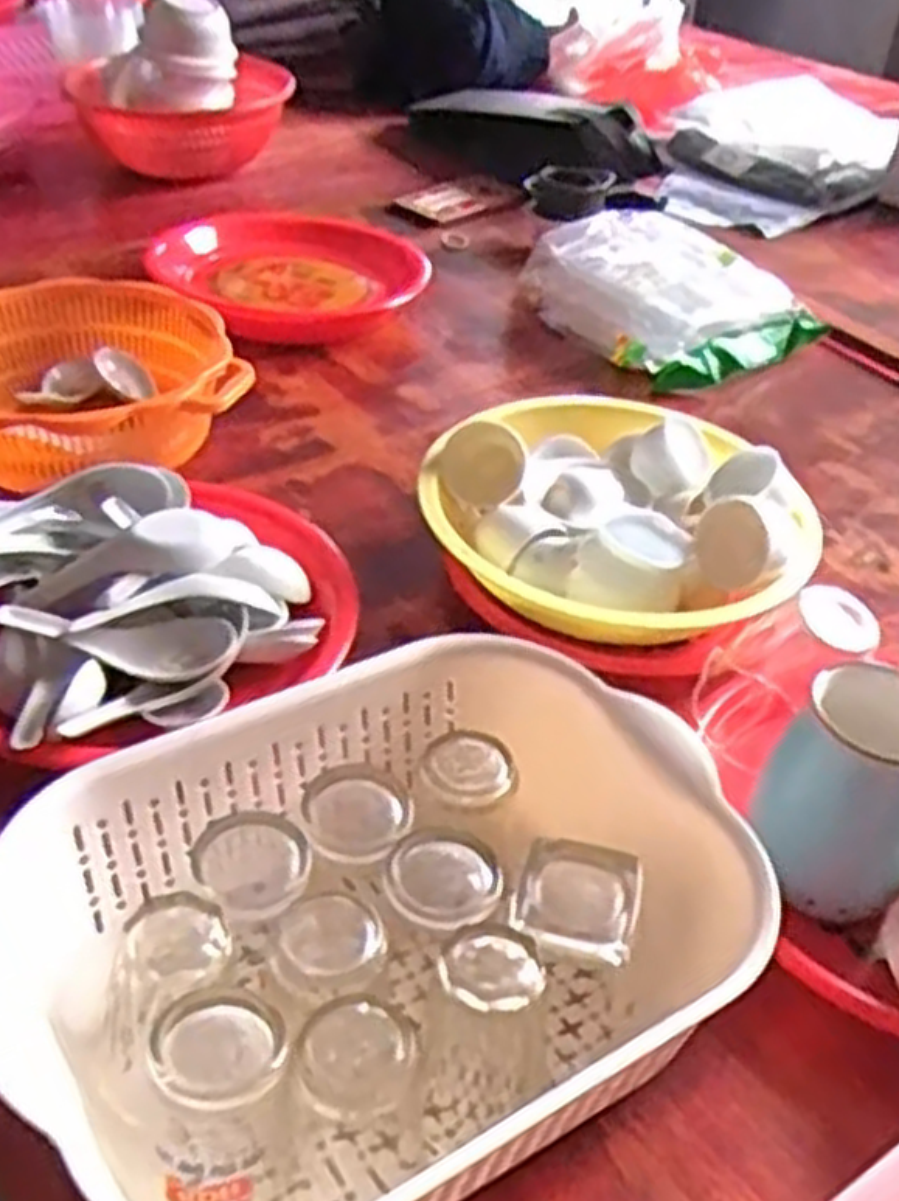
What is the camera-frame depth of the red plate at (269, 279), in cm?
113.5
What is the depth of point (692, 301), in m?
1.054
